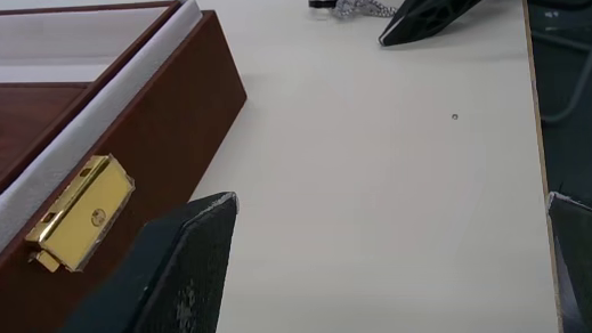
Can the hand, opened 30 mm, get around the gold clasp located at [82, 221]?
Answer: yep
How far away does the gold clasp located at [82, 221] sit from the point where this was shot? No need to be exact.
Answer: about 5 in
